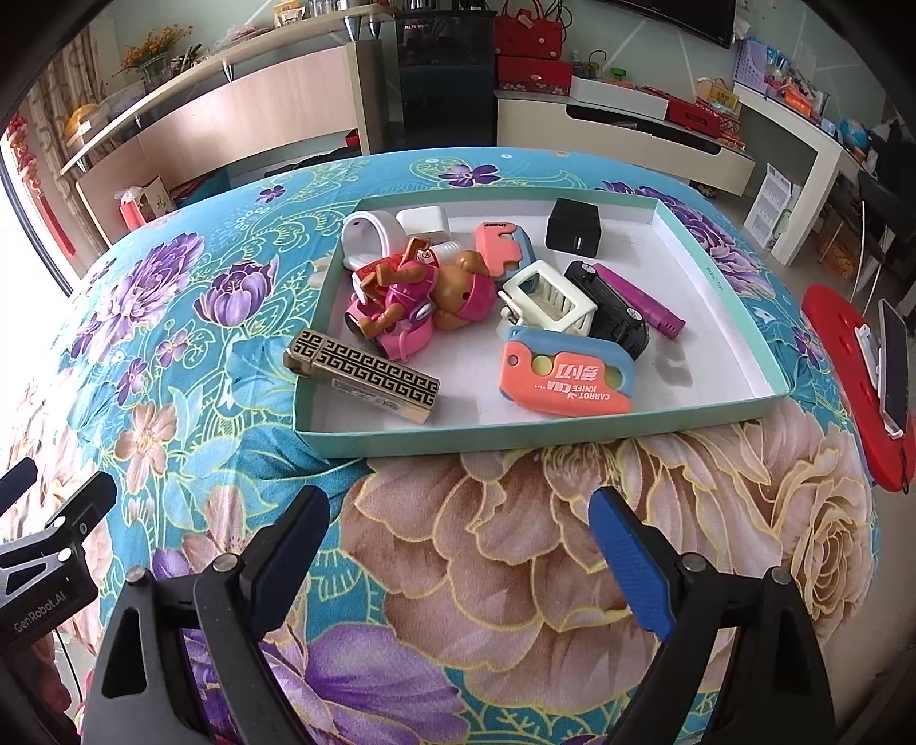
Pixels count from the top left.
Where, left or right, would the purple lighter be in a top-bottom flipped copy of the picture? Format: JSON
Answer: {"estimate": "right"}
Which way should the shallow teal box lid slide to get farther from the centre of the photo, left or right? Format: JSON
Answer: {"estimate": "right"}
In a pixel editor, which arrow, right or left, would you hold to drag a marker placed on the black charger cube seen at (572, 227) over to the shallow teal box lid? Format: JSON
Answer: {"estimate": "right"}
If you flipped this picture across its vertical axis, on which side of the pink toy dog would the black toy car be: left or right? Format: JSON
Answer: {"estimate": "left"}
